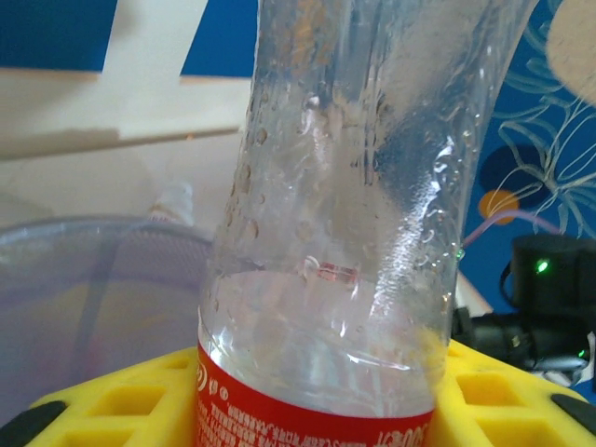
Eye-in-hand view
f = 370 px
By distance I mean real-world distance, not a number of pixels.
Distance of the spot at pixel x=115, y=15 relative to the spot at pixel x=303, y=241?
51.3 cm
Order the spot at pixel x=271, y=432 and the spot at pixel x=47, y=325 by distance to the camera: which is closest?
the spot at pixel x=271, y=432
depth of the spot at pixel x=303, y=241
6.6 cm
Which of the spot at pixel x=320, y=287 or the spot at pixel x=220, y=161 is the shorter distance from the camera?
the spot at pixel x=320, y=287
